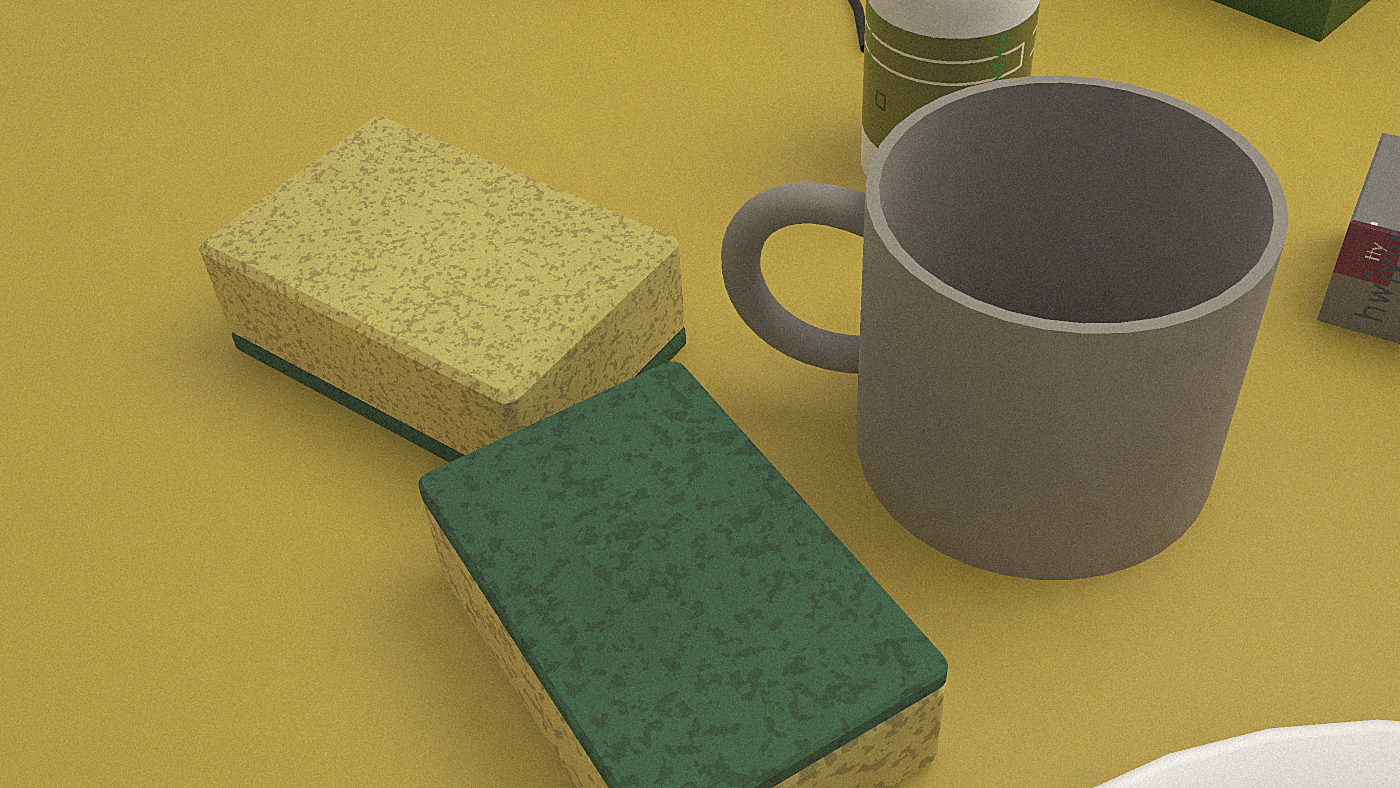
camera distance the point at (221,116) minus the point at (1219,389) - 183 mm
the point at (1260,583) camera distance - 351 mm
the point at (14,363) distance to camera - 425 mm
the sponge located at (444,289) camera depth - 380 mm
